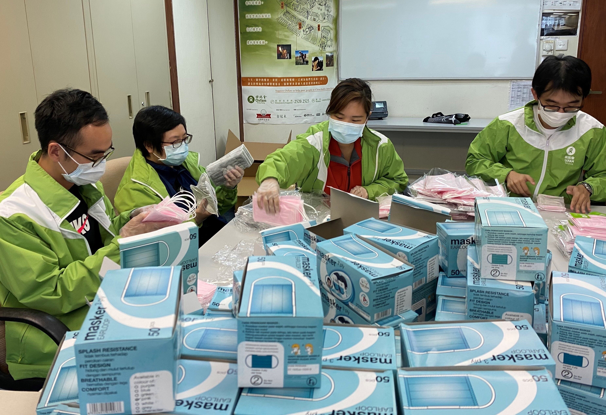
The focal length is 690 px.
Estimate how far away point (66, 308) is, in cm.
172.2
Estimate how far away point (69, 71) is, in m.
2.751
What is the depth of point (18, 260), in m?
1.672
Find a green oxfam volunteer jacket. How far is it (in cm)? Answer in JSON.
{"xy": [317, 160], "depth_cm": 251.4}
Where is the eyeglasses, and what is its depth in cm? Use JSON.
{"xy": [93, 160], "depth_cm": 186.0}
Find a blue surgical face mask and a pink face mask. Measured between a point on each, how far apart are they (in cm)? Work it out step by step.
Blue surgical face mask: at (345, 131), depth: about 246.5 cm
Pink face mask: at (285, 213), depth: about 215.4 cm
Gap in the image plane: about 35.5 cm
Depth gap = 246.5 - 215.4 = 31.1 cm
Straight-line distance = sqrt(gap in the image plane^2 + depth gap^2) = sqrt(35.5^2 + 31.1^2) = 47.2 cm
